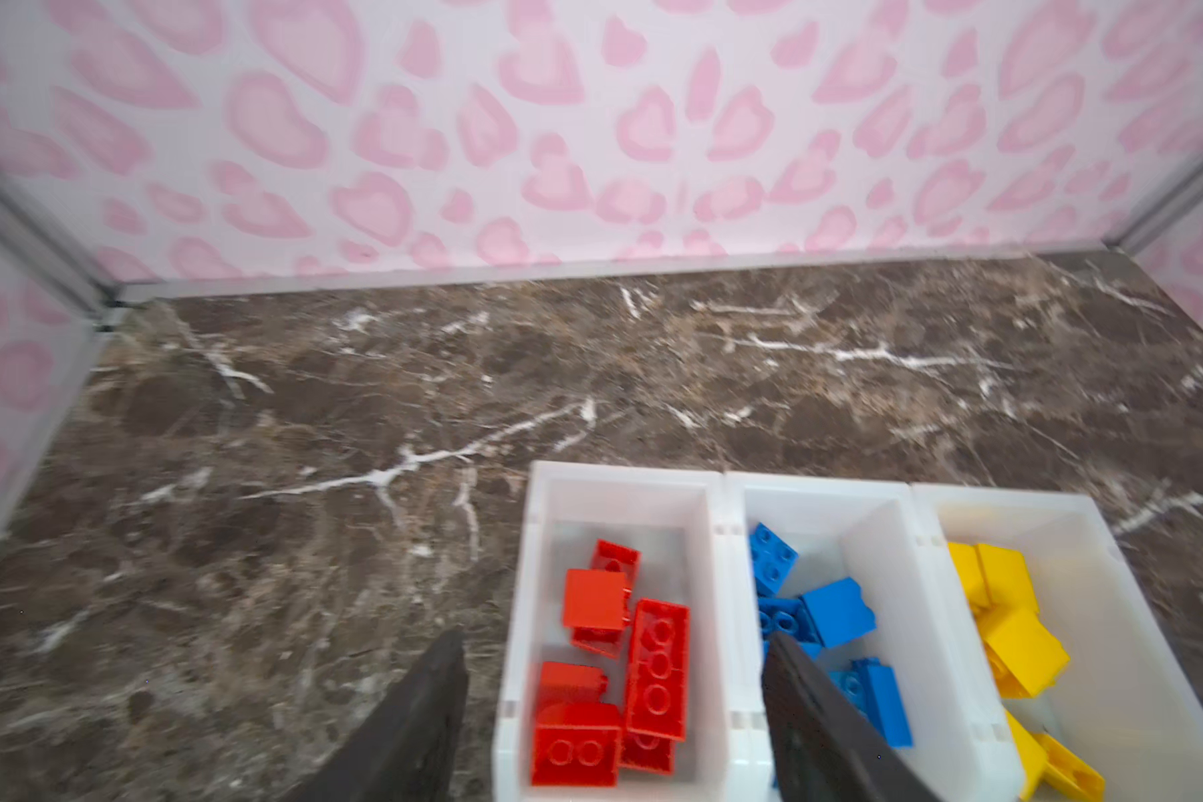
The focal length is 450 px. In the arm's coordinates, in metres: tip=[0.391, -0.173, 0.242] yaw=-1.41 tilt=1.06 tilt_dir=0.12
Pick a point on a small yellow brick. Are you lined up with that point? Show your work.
Small yellow brick: at (1021, 647)
Spot straight below the gripper: (582, 704)
Gap right in the image ≈ 0.254 m
Gap up in the image ≈ 0.024 m
Image right, in the arm's axes = (cos(yaw), sin(yaw)) = (cos(-1.41), sin(-1.41)) = (0.160, -0.987)
Image up, in the arm's axes = (-sin(yaw), cos(yaw)) = (0.987, 0.160)
Move = gap right * image right + gap up * image up = 0.254 * (0.160, -0.987) + 0.024 * (0.987, 0.160) = (0.064, -0.247) m
Target = tip + move = (0.391, -0.173) + (0.064, -0.247) = (0.455, -0.420) m
Distance to move = sqrt(0.064^2 + (-0.247)^2) = 0.255 m
Lined up (within 0.02 m)? 0.255 >= 0.02, so no
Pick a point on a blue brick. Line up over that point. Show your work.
Blue brick: at (843, 619)
Spot straight below the gripper: (582, 704)
Gap right in the image ≈ 0.164 m
Gap up in the image ≈ 0.041 m
Image right, in the arm's axes = (cos(yaw), sin(yaw)) = (cos(-1.41), sin(-1.41)) = (0.160, -0.987)
Image up, in the arm's axes = (-sin(yaw), cos(yaw)) = (0.987, 0.160)
Move = gap right * image right + gap up * image up = 0.164 * (0.160, -0.987) + 0.041 * (0.987, 0.160) = (0.067, -0.155) m
Target = tip + move = (0.391, -0.173) + (0.067, -0.155) = (0.458, -0.328) m
Distance to move = sqrt(0.067^2 + (-0.155)^2) = 0.169 m
Lined up before moving (within 0.02 m)? 0.169 >= 0.02, so no
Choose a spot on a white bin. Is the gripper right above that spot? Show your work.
White bin: at (1119, 708)
Spot straight below the gripper: (582, 704)
Gap right in the image ≈ 0.309 m
Gap up in the image ≈ -0.005 m
Image right, in the arm's axes = (cos(yaw), sin(yaw)) = (cos(-1.41), sin(-1.41)) = (0.160, -0.987)
Image up, in the arm's axes = (-sin(yaw), cos(yaw)) = (0.987, 0.160)
Move = gap right * image right + gap up * image up = 0.309 * (0.160, -0.987) + (-0.005) * (0.987, 0.160) = (0.045, -0.306) m
Target = tip + move = (0.391, -0.173) + (0.045, -0.306) = (0.436, -0.479) m
Distance to move = sqrt(0.045^2 + (-0.306)^2) = 0.309 m
Lined up (within 0.02 m)? 0.309 >= 0.02, so no
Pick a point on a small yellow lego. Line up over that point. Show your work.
Small yellow lego: at (1070, 775)
Spot straight below the gripper: (582, 704)
Gap right in the image ≈ 0.282 m
Gap up in the image ≈ -0.035 m
Image right, in the arm's axes = (cos(yaw), sin(yaw)) = (cos(-1.41), sin(-1.41)) = (0.160, -0.987)
Image up, in the arm's axes = (-sin(yaw), cos(yaw)) = (0.987, 0.160)
Move = gap right * image right + gap up * image up = 0.282 * (0.160, -0.987) + (-0.035) * (0.987, 0.160) = (0.011, -0.284) m
Target = tip + move = (0.391, -0.173) + (0.011, -0.284) = (0.402, -0.457) m
Distance to move = sqrt(0.011^2 + (-0.284)^2) = 0.284 m
Lined up before moving (within 0.02 m)? 0.284 >= 0.02, so no
